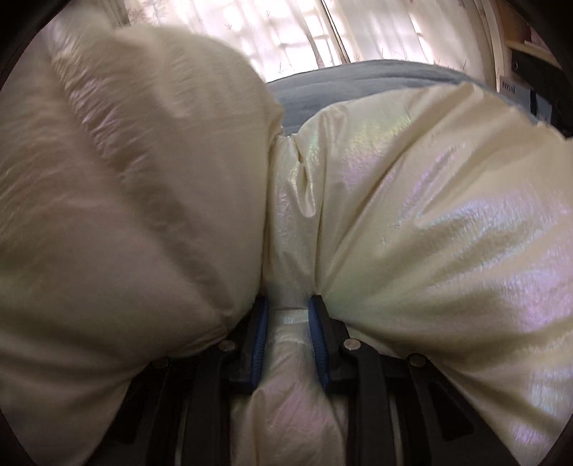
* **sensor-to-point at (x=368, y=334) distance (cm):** 9.6
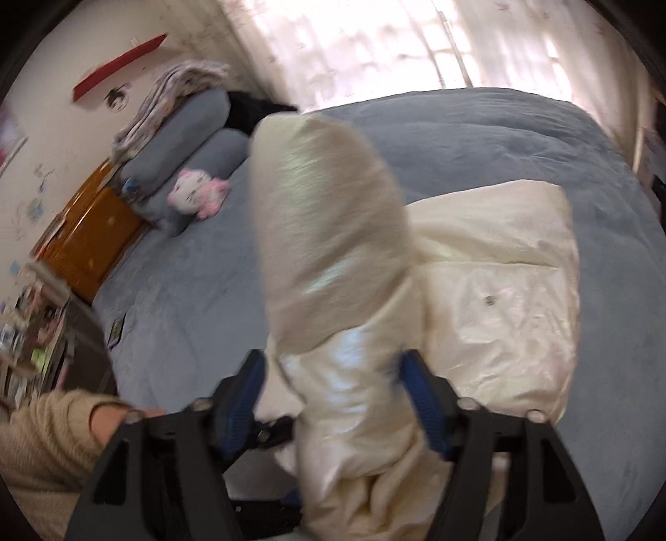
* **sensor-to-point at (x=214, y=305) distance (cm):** 52.4
